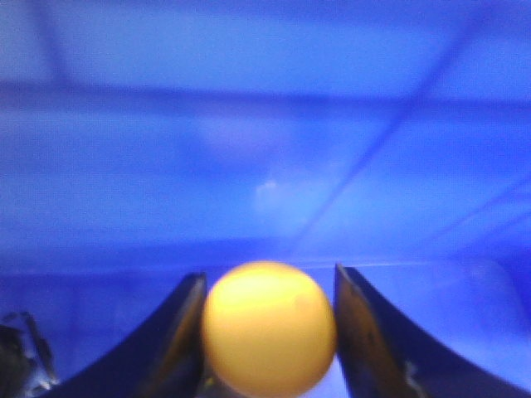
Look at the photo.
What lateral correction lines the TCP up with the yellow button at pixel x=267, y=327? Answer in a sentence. It comes to 0.1 cm left.
